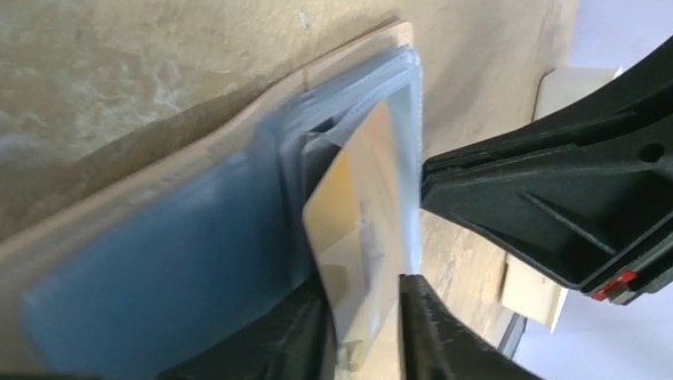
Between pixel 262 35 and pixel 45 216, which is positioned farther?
pixel 262 35

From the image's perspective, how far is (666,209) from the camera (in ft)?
0.549

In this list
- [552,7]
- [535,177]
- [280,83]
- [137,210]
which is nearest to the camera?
[137,210]

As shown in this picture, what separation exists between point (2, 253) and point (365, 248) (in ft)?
0.299

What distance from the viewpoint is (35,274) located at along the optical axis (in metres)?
0.091

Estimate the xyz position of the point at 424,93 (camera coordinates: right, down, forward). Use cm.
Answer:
(3.9, -4.2, 21.3)

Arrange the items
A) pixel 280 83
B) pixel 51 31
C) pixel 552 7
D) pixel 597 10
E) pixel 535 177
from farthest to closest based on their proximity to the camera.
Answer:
pixel 597 10
pixel 552 7
pixel 535 177
pixel 280 83
pixel 51 31

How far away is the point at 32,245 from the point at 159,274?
2.8 cm

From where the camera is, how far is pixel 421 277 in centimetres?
12.9

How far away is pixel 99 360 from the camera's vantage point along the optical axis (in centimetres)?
10.4

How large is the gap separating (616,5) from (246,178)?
0.572 metres

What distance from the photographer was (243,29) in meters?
0.117

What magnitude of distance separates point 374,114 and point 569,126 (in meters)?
0.080

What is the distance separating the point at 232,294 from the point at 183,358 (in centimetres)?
1.9

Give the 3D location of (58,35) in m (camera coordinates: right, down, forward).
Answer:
(-0.044, -0.025, 0.085)

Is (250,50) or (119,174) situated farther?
(250,50)

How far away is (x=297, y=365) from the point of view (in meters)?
0.091

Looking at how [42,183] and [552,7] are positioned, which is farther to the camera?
[552,7]

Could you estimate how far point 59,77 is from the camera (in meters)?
0.086

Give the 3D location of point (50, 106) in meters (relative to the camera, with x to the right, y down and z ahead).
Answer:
(-0.047, -0.014, 0.086)

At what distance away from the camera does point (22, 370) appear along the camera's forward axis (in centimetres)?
9.3

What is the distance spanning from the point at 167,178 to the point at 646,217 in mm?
166

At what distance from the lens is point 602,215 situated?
0.185m
